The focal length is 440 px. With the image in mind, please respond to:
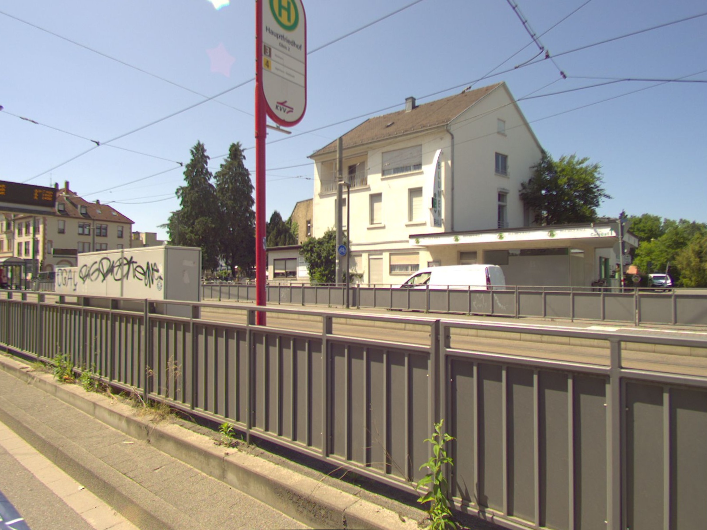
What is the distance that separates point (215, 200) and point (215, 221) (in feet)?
7.68

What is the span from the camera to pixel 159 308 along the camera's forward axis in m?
3.77

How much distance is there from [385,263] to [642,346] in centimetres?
2023

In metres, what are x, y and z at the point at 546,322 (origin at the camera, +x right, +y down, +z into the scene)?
(5.10, 1.48, 12.02)

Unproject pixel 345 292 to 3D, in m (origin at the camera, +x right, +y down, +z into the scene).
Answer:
(-0.32, 0.99, 16.64)

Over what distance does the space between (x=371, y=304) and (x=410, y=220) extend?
1293cm

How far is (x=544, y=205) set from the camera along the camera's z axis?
29515 mm

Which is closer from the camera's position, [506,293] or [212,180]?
[506,293]

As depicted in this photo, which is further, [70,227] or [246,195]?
[70,227]

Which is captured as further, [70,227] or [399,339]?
[70,227]

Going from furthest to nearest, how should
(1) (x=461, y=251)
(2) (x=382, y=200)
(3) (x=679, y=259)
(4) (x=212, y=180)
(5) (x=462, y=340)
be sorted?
(3) (x=679, y=259) > (4) (x=212, y=180) > (2) (x=382, y=200) > (1) (x=461, y=251) > (5) (x=462, y=340)

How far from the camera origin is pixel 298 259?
33.4m

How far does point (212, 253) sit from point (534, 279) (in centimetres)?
3396

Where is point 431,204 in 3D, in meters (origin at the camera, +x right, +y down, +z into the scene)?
(4.35, -3.36, 25.26)

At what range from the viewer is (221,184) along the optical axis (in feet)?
168

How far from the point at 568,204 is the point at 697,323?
20.7 metres

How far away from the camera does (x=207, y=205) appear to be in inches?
1854

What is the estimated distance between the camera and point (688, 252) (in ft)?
196

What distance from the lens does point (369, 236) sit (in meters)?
29.5

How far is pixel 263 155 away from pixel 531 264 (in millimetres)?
22419

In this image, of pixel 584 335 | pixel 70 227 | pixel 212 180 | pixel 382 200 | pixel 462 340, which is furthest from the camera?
pixel 70 227

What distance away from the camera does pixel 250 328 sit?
12.9 meters

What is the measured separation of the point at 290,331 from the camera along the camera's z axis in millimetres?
11937
